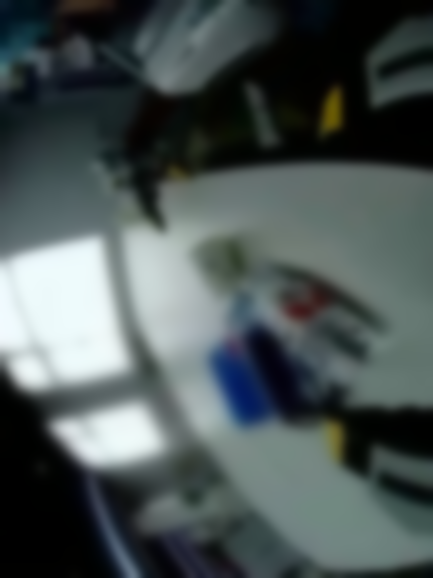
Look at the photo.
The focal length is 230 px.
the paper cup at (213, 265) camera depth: 336 millimeters.
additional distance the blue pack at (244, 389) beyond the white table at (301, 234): 60 millimeters.
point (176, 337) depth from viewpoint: 841 millimeters.
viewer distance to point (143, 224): 899 millimeters.
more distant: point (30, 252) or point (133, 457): Point (133, 457).
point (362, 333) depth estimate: 185 millimeters.
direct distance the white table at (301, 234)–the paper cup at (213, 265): 140 millimeters.
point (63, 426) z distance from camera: 2488 millimeters.
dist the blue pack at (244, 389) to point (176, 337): 574 millimeters.
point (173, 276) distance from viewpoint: 686 millimeters.
